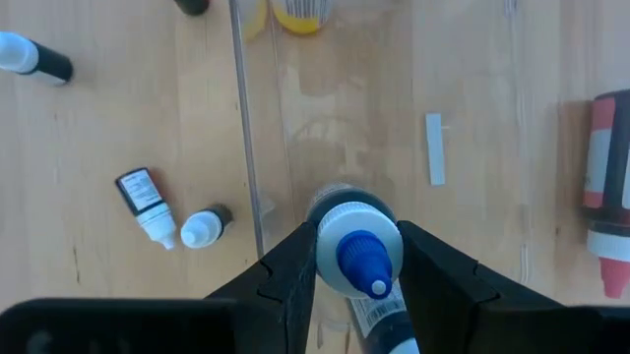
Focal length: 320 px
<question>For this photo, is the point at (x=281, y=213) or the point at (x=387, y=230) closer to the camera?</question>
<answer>point at (x=387, y=230)</answer>
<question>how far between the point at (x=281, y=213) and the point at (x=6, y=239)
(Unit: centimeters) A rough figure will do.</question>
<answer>16</answer>
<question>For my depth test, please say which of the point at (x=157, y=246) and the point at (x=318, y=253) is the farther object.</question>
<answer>point at (x=157, y=246)</answer>
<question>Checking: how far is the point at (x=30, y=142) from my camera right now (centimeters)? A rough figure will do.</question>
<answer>19</answer>
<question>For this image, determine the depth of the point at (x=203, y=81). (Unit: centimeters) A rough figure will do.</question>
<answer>19</answer>
